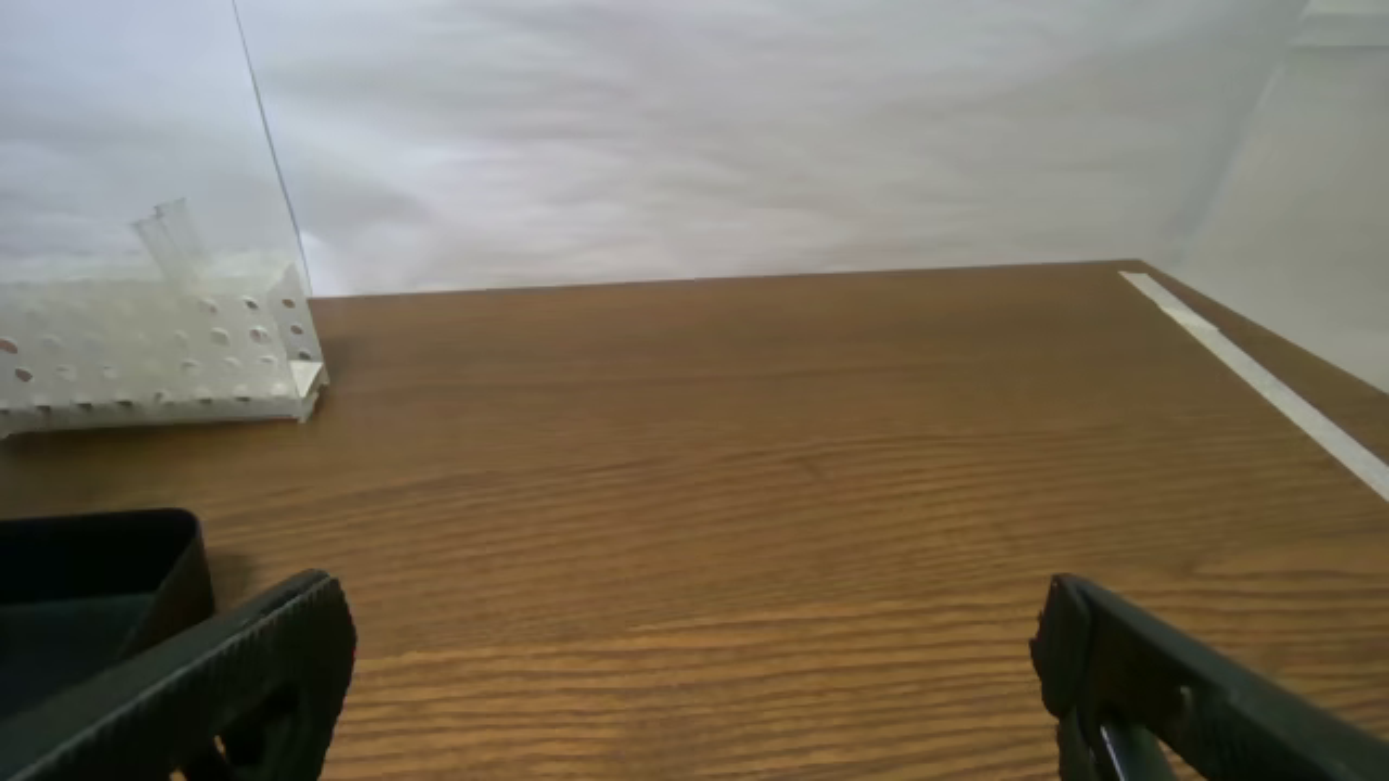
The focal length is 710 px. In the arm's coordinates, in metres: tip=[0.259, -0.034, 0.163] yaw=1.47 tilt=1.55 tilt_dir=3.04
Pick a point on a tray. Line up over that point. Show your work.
Tray: pixel (90, 569)
Where the gripper would land: below the image
Gap right in the image ≈ -0.268 m
Gap up in the image ≈ 0.157 m
Image right, in the arm's axes = (cos(yaw), sin(yaw)) = (cos(1.47), sin(1.47)) = (0.101, 0.995)
Image up, in the arm's axes = (-sin(yaw), cos(yaw)) = (-0.995, 0.101)
Move = gap right · image right + gap up · image up = -0.268 · (0.101, 0.995) + 0.157 · (-0.995, 0.101) = (-0.183, -0.251) m
New position = tip + move = (0.259, -0.034) + (-0.183, -0.251) = (0.076, -0.285) m
Length of the move = √((-0.183)² + (-0.251)²) = 0.311 m
Already lined up (within 0.02 m)? 0.311 ≥ 0.02, so no
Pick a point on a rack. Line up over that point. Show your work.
Rack: pixel (150, 346)
Where the gripper would land: below the image
Gap right in the image ≈ -0.319 m
Gap up in the image ≈ 0.292 m
Image right, in the arm's axes = (cos(yaw), sin(yaw)) = (cos(1.47), sin(1.47)) = (0.101, 0.995)
Image up, in the arm's axes = (-sin(yaw), cos(yaw)) = (-0.995, 0.101)
Move = gap right · image right + gap up · image up = -0.319 · (0.101, 0.995) + 0.292 · (-0.995, 0.101) = (-0.323, -0.288) m
New position = tip + move = (0.259, -0.034) + (-0.323, -0.288) = (-0.064, -0.322) m
Length of the move = √((-0.323)² + (-0.288)²) = 0.433 m
Already lined up (within 0.02 m)? 0.433 ≥ 0.02, so no
